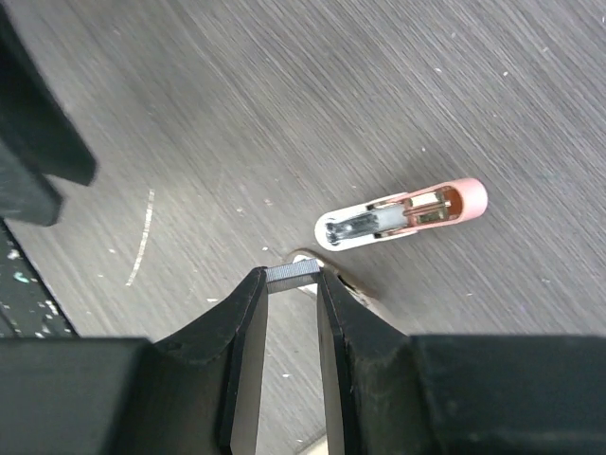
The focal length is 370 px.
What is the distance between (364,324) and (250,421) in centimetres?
3.6

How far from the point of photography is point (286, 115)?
0.886ft

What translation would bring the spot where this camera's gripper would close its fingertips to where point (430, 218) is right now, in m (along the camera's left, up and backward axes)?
(-0.078, 0.025, -0.064)

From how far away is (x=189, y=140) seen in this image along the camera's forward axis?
28.4cm

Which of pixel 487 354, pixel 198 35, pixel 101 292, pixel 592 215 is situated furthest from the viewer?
pixel 101 292

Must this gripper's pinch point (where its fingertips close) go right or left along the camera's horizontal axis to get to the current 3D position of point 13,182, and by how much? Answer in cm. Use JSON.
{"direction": "left", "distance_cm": 9.9}

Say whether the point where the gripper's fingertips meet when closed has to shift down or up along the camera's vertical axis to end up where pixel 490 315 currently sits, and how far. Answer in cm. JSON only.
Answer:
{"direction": "down", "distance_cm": 3.8}

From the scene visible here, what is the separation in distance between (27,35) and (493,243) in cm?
40.1

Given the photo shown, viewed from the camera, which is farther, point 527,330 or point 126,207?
point 126,207

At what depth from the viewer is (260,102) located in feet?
0.896

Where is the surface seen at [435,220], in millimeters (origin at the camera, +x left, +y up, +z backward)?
(-77, 6, -209)

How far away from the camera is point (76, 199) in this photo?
304mm

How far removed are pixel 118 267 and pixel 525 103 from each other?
12.56 inches

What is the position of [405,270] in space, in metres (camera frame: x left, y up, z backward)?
(-0.075, -0.027, -0.257)

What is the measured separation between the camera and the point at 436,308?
254mm

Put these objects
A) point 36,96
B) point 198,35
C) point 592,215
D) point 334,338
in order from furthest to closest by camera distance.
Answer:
point 198,35 → point 592,215 → point 36,96 → point 334,338

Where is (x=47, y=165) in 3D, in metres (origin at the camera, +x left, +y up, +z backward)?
(0.115, 0.030, -0.169)

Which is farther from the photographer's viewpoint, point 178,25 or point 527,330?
point 178,25

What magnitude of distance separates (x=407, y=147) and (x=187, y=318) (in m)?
0.207

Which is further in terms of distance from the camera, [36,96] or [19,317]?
[19,317]

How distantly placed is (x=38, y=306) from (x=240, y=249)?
18.8 cm

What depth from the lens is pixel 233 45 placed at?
27.6 cm

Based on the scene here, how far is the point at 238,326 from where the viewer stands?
0.086 metres

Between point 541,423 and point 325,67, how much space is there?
269 mm

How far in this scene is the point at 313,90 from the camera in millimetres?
266

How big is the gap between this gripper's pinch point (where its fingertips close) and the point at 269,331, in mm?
140

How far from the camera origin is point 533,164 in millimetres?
241
